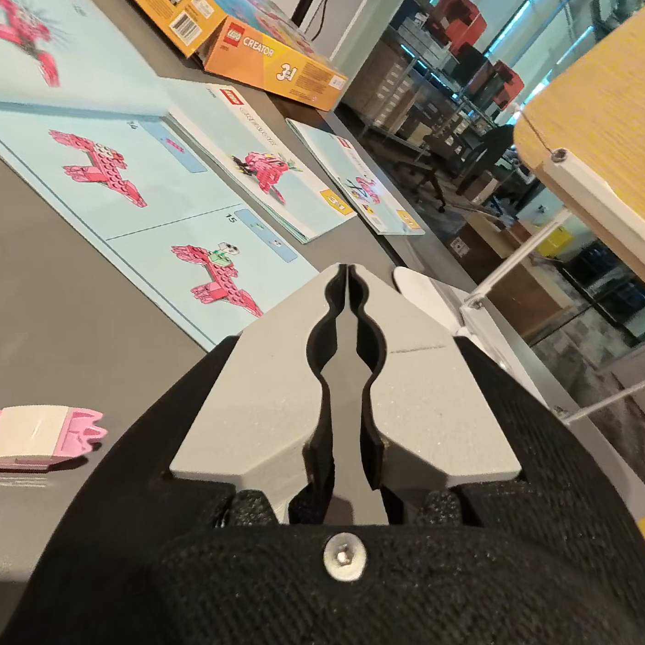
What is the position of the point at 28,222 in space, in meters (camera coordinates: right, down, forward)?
(-0.132, -0.046, 0.175)

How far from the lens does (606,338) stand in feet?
14.624

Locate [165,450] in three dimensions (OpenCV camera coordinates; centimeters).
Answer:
(-2.9, 2.3, 7.3)

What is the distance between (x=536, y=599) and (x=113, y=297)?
0.603 feet

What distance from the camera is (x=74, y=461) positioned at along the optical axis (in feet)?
0.436

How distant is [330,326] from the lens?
0.341 ft

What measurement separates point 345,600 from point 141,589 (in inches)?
1.02

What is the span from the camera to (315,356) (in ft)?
0.328

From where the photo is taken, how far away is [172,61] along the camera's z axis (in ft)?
1.214

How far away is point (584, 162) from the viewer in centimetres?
27.3

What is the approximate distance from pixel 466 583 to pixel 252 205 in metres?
0.283

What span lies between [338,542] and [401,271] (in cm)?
33.3

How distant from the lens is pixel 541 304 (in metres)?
2.434

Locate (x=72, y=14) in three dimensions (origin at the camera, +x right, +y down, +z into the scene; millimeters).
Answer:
(-165, -205, 246)

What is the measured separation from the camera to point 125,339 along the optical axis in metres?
0.168

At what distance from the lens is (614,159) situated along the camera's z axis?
0.859ft

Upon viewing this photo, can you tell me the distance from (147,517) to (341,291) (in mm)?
83
